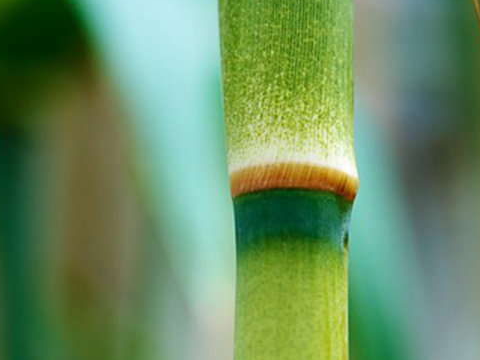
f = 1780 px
<question>The brown ring on stalk: more than 0.1 meters from the lens or not? Return a boolean.</question>
<answer>True</answer>
<question>Depth of the surface at column 274, row 188 from the viewer? Answer in a sentence.</question>
<answer>The camera is 0.278 meters from the surface at column 274, row 188.</answer>
<question>At what distance from the camera does the surface at column 270, row 172 appear? Tell me briefly.</question>
<answer>0.277 meters.</answer>
<question>What distance is the surface at column 311, row 136 from the camera at? Answer in a sentence.</question>
<answer>I'd say 0.276 meters.</answer>
